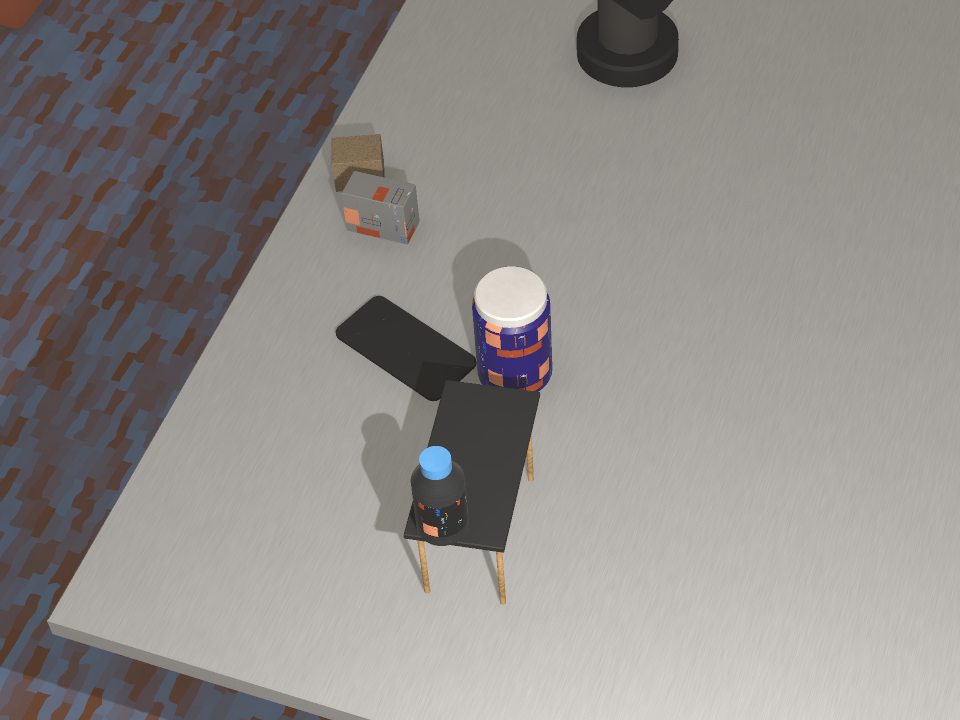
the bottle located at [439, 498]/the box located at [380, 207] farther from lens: The box
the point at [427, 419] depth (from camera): 2.08 m
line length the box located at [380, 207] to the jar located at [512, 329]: 0.30 m
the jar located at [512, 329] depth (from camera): 2.00 m
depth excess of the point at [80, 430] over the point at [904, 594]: 1.04 m
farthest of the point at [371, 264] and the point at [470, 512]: The point at [371, 264]
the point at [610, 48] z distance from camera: 2.40 m
